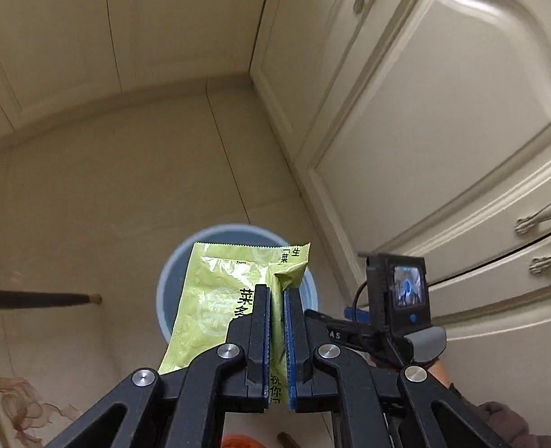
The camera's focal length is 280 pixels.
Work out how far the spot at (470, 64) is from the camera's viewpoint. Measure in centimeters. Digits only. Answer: 20.7
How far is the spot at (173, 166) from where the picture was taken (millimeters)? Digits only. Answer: 713
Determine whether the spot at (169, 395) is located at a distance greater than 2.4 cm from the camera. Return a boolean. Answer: true
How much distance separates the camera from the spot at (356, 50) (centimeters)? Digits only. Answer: 36.3
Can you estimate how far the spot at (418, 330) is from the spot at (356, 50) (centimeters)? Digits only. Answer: 39.0
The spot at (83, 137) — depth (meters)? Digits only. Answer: 0.682
